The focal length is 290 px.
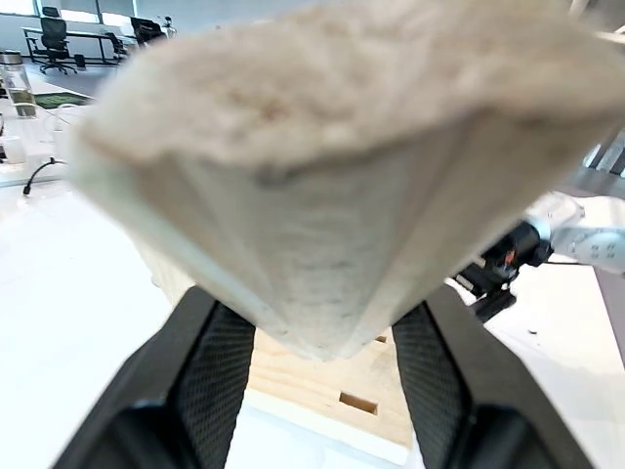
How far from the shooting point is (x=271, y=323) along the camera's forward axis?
0.244 feet

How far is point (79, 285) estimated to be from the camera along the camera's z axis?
37.8 cm

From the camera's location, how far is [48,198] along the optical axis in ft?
1.774

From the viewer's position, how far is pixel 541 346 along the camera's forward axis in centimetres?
38.7

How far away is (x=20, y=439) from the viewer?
233 mm

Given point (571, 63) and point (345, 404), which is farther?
point (345, 404)

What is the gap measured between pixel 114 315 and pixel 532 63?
420 mm

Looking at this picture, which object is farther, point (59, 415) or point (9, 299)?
point (9, 299)

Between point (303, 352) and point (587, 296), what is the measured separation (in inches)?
23.79

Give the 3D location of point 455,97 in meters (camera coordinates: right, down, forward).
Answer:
(0.017, -0.019, 0.036)

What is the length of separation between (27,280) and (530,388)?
518 mm

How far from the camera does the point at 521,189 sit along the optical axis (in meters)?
0.042

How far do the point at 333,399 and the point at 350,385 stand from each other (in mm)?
22

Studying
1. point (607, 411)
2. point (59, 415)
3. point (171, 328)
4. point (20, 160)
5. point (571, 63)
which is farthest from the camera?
point (20, 160)

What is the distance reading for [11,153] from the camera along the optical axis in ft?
1.843

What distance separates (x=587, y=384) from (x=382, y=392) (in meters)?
0.266

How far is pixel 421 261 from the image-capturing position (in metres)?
0.054

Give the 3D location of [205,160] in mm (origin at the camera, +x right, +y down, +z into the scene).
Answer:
(-14, -12, 38)

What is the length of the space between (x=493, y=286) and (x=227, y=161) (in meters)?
0.308

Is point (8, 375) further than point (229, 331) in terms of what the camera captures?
Yes

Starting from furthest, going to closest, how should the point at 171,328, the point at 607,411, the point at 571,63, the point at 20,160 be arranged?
1. the point at 20,160
2. the point at 607,411
3. the point at 171,328
4. the point at 571,63

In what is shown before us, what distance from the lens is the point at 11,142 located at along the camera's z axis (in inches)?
21.94

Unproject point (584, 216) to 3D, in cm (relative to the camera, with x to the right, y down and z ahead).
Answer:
(25.8, -3.8, 28.7)
